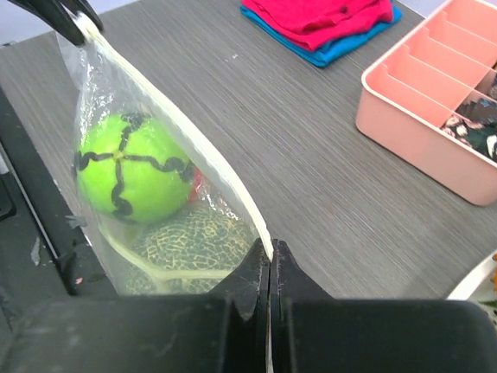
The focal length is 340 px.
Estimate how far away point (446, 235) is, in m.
0.420
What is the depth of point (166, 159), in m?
0.211
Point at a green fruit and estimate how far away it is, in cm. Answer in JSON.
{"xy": [133, 172], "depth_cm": 21.4}
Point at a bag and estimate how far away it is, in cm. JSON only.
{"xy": [175, 220], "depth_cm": 21.7}
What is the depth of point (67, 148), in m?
0.462
